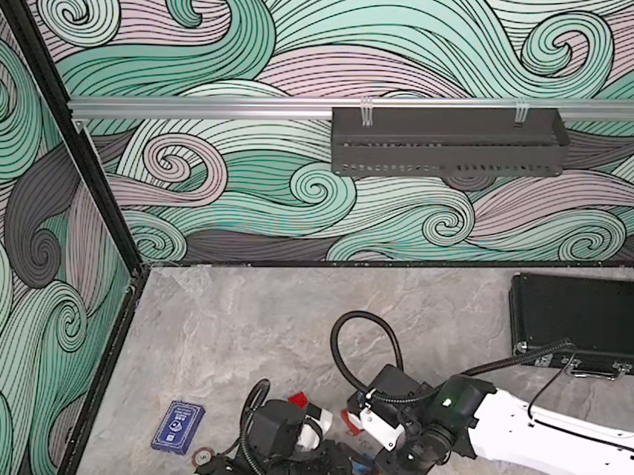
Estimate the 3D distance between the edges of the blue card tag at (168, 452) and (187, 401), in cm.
9.4
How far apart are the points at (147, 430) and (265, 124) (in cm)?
60.6
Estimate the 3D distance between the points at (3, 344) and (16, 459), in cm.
18.9
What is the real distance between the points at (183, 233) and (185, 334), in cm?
25.0
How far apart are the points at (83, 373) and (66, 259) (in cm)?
22.5
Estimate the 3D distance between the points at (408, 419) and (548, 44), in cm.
68.3
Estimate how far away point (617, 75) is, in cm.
94.4
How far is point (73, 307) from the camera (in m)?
1.038
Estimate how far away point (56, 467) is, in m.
0.972
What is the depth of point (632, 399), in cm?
101.5
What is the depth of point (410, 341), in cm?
110.2
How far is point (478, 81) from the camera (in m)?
0.953
